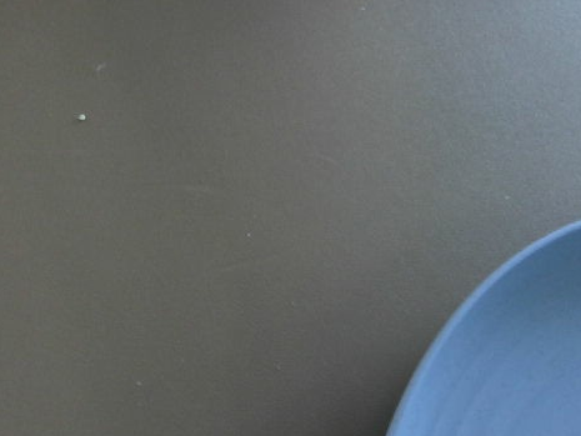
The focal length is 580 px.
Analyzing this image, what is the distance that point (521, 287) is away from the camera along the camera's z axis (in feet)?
0.618

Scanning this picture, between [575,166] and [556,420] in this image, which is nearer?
[556,420]

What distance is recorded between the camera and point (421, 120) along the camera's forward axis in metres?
0.210

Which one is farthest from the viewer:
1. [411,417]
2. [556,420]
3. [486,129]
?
[486,129]

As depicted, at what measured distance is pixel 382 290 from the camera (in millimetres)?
194

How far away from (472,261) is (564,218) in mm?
42

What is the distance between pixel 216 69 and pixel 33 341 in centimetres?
10.3

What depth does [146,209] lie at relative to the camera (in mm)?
187

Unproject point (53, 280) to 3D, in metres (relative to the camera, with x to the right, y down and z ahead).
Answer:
(-0.070, 0.018, 0.179)

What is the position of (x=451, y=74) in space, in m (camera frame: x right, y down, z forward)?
(0.062, -0.055, 0.216)

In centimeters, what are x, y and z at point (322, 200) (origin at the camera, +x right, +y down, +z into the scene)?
(1.1, -0.6, 19.7)

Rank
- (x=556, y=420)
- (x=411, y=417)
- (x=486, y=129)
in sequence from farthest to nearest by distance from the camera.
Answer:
(x=486, y=129) → (x=556, y=420) → (x=411, y=417)

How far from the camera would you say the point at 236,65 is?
20.3cm

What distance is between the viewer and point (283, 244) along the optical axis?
0.629ft

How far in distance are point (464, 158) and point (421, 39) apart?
49 millimetres

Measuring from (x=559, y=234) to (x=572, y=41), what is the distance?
0.094 m

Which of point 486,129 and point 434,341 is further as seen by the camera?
point 486,129

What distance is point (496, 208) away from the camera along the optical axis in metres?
0.207

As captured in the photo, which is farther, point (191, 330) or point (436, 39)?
point (436, 39)

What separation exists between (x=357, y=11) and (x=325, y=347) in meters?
0.124

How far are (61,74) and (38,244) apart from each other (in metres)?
0.056

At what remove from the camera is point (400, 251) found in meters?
0.198

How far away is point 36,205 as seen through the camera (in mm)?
183
